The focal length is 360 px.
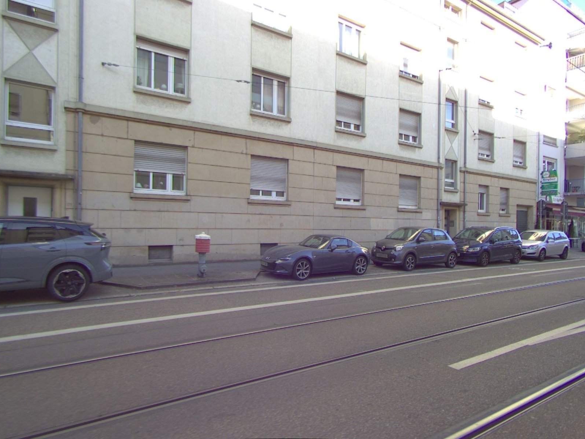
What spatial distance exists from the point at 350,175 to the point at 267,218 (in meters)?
4.96

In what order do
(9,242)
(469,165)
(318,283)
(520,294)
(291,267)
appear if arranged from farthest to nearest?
(469,165)
(291,267)
(318,283)
(520,294)
(9,242)

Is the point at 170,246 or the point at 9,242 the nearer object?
the point at 9,242

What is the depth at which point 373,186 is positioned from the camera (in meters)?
17.3

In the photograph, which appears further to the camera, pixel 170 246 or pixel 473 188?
pixel 473 188

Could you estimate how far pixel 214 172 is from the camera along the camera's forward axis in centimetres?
1289

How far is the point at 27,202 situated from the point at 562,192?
114 feet

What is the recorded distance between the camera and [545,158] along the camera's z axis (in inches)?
1095

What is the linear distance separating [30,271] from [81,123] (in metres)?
5.39

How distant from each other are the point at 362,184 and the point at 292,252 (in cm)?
780

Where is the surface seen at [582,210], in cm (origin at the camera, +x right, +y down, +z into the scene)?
(2650, -79, 3310)

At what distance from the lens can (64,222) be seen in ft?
24.0

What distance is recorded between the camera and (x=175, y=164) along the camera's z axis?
40.4 ft

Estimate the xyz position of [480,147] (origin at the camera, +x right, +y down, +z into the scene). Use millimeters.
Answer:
(11885, -4383, 22853)

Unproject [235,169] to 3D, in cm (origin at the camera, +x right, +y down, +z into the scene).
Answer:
(-211, -178, 1336)

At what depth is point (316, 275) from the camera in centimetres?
1077

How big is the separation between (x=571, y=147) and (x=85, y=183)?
33042 millimetres

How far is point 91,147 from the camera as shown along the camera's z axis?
10772 millimetres

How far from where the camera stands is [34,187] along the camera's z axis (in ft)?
34.1

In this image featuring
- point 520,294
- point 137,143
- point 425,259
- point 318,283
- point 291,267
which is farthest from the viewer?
point 425,259

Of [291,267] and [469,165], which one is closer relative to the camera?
[291,267]

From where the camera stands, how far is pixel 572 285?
356 inches

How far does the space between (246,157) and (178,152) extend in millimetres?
2538
